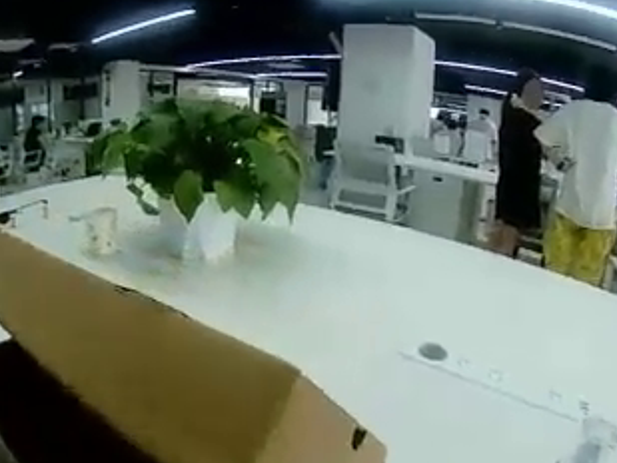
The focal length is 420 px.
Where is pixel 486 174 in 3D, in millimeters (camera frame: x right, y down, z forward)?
(1423, -506, 3169)

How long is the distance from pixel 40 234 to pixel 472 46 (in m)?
6.32

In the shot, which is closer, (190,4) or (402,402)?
(402,402)

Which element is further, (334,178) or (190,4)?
(190,4)

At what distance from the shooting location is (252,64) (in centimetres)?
620.9

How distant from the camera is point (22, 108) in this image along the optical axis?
550.0 cm

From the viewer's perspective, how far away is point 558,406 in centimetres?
40.1

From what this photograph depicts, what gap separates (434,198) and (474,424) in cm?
280.5

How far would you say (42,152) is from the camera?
551.7 centimetres

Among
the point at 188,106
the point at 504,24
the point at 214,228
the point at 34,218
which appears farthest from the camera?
the point at 504,24

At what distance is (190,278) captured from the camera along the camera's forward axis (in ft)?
2.17

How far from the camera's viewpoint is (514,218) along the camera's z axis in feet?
7.94

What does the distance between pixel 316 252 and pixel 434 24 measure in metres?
5.44

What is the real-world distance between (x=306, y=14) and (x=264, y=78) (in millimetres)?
1343

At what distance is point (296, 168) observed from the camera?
2.717ft

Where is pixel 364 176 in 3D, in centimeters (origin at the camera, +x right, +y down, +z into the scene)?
(40.8, -40.8, 304.8)

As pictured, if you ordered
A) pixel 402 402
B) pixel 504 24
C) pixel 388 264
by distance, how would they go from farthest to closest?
pixel 504 24
pixel 388 264
pixel 402 402

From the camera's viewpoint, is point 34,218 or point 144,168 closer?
point 144,168

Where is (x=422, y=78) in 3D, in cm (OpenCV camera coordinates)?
(161.5, -220.3, 554.8)

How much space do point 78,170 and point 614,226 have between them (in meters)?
6.32

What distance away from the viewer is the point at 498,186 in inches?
98.46

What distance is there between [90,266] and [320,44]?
6.03 meters

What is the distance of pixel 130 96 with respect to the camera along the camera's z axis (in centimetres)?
618.6
